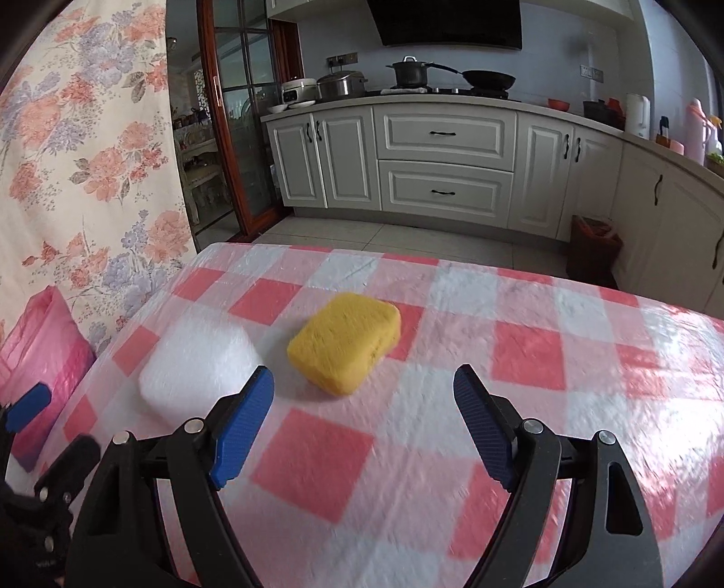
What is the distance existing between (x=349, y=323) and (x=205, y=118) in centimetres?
193.8

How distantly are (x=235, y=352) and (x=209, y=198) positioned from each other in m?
2.30

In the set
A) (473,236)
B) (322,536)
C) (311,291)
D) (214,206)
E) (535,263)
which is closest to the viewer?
(322,536)

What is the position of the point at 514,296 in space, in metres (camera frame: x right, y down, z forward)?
(0.129, -0.002, 0.216)

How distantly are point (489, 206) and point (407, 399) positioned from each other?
4.649 feet

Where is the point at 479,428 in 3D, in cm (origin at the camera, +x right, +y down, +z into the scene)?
(4.1, 4.6, 8.5)

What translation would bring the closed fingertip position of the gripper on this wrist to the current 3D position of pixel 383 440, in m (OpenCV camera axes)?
(0.010, 0.043, 0.013)

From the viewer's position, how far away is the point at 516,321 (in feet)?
0.64

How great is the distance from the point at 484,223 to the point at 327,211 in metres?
1.01

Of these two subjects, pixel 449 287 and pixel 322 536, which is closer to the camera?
pixel 322 536

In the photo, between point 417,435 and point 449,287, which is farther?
point 449,287

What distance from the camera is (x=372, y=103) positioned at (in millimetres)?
1201

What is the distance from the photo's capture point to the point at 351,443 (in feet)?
0.47

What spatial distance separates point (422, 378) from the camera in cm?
17.1

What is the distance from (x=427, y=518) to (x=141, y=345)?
0.29m

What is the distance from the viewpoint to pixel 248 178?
1773 mm

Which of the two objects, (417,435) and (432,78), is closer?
(417,435)

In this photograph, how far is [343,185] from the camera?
160.9 cm

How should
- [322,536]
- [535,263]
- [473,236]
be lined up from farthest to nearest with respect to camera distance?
[473,236], [535,263], [322,536]

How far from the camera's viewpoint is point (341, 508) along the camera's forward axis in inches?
4.46

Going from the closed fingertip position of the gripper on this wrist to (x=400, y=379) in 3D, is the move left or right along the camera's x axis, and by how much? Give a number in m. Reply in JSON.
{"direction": "right", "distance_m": 0.022}

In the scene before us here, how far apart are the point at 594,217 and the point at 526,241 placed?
1.435ft

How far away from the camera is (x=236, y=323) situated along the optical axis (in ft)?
0.75

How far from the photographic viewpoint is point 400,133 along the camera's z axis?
1263 mm

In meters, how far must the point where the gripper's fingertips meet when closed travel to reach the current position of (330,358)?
0.03

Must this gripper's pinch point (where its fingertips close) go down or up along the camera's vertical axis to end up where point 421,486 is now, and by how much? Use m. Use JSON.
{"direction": "down", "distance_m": 0.060}

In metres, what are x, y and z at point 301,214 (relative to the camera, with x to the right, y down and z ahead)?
(-0.450, -0.611, 1.926)
